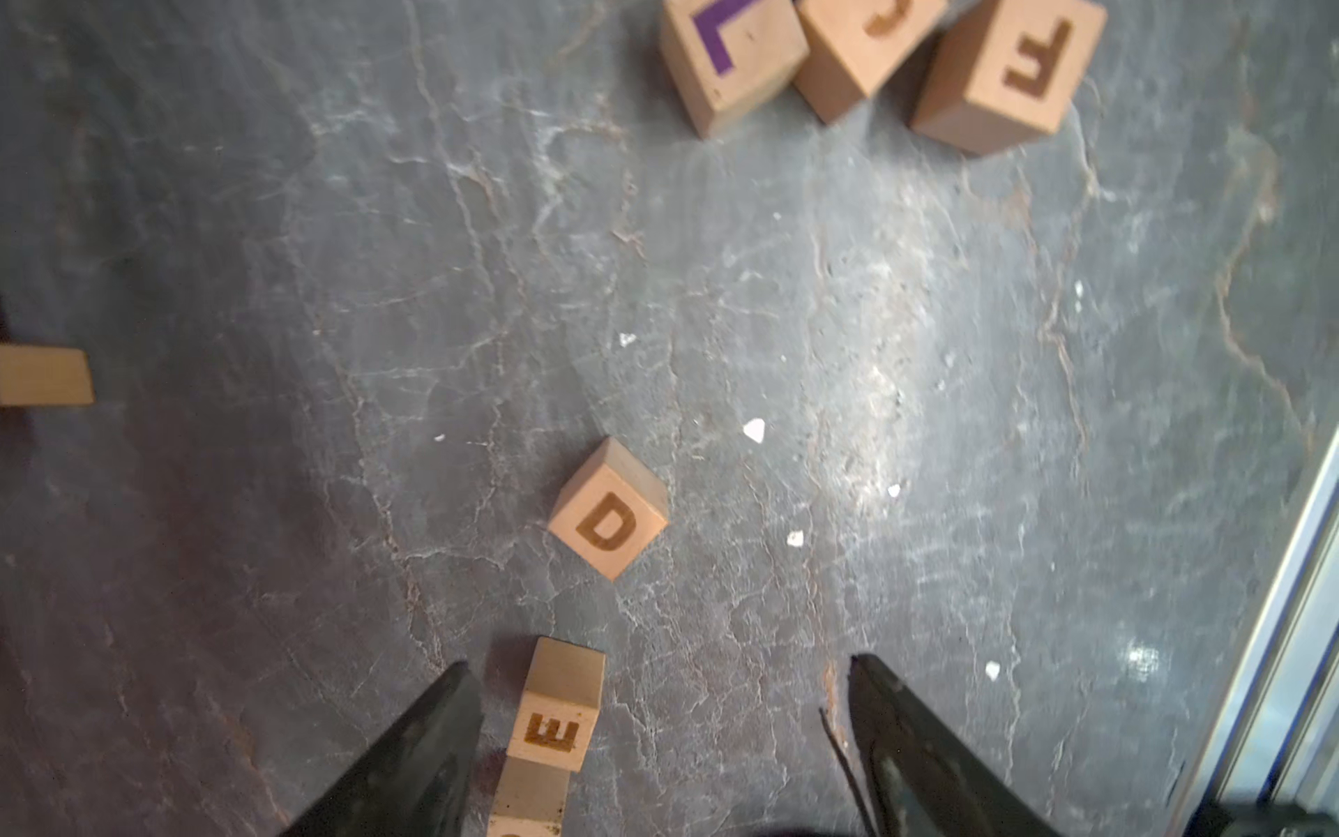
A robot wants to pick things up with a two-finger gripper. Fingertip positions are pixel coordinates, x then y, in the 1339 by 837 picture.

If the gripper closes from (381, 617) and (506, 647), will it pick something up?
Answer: No

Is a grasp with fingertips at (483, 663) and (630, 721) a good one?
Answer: Yes

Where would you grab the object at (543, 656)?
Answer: [[503, 668], [619, 699]]

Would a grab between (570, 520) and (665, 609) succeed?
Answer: No

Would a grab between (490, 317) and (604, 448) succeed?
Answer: No

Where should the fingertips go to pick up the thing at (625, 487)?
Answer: [[559, 445], [663, 539]]

